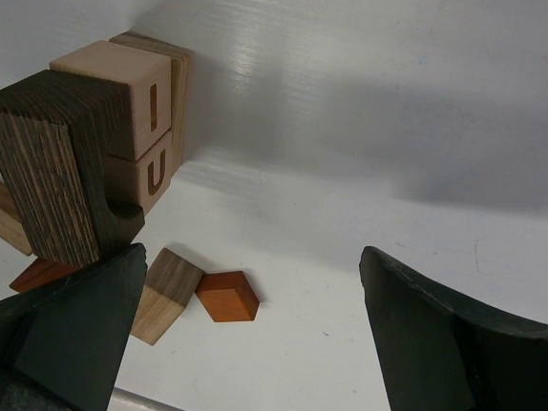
I'm trying to figure out if the tan block @ (141, 70) or the brown wooden block @ (226, 295) is closer to the camera. Which?
a: the brown wooden block b: the tan block
Answer:
b
How much jaw opening does the brown wooden block @ (226, 295) require?
a: 18 mm b: 34 mm c: 65 mm
Answer:
b
How far is the dark wooden block @ (51, 125) from me, looking through this camera?
a: 138 mm b: 97 mm
Answer:
b
